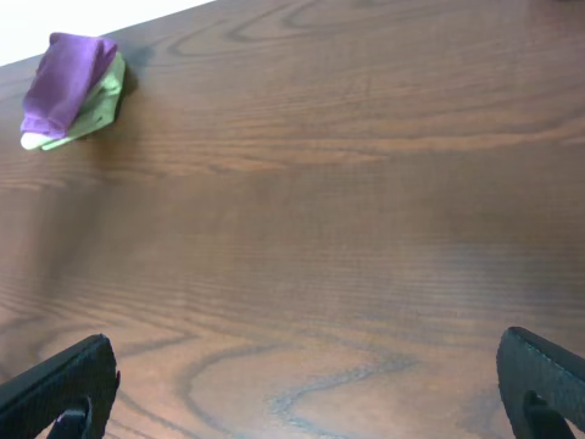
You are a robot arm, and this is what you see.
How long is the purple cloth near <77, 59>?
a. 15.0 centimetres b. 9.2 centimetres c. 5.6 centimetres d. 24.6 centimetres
a
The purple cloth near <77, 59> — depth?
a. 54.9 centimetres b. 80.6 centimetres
a
